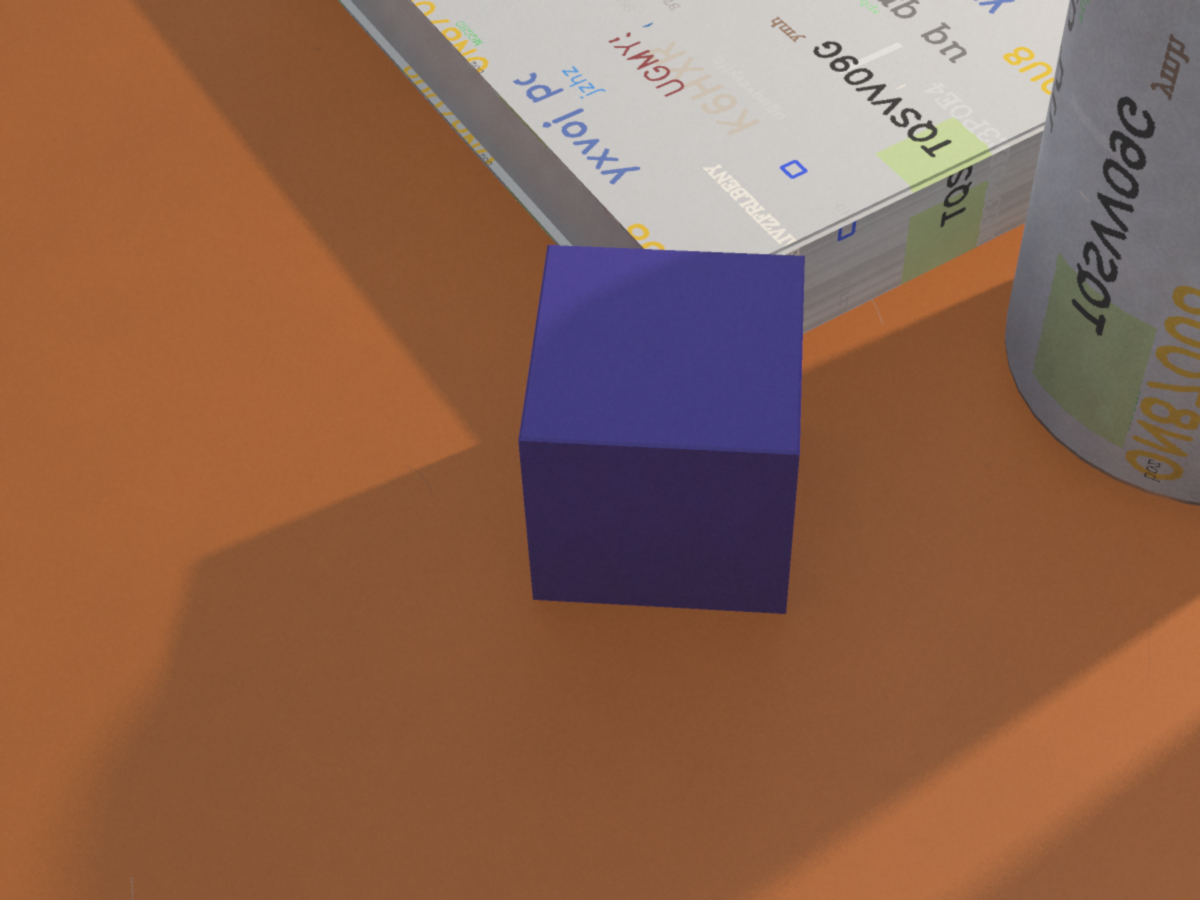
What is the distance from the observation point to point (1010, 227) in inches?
15.14

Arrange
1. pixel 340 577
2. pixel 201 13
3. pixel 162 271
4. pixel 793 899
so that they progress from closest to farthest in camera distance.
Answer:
pixel 793 899 → pixel 340 577 → pixel 162 271 → pixel 201 13

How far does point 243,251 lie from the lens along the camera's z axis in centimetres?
38.7

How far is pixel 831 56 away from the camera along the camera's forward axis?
0.382 meters

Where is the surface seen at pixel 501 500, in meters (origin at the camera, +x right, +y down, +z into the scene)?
(-0.018, 0.009, 0.344)

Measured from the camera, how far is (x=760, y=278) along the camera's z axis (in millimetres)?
317

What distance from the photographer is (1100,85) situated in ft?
0.957

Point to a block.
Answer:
[664,428]

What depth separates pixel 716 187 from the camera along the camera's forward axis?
35.8cm

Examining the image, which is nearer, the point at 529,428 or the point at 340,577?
the point at 529,428

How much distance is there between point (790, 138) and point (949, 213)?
34 millimetres

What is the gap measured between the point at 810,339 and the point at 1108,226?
0.253ft

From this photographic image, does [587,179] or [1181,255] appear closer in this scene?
[1181,255]

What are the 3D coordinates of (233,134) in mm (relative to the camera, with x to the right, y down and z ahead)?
(-79, -68, 411)

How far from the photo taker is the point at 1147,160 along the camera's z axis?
28.9 centimetres

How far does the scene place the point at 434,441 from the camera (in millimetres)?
354

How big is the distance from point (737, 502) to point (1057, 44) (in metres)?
0.139

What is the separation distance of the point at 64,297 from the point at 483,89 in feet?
0.309
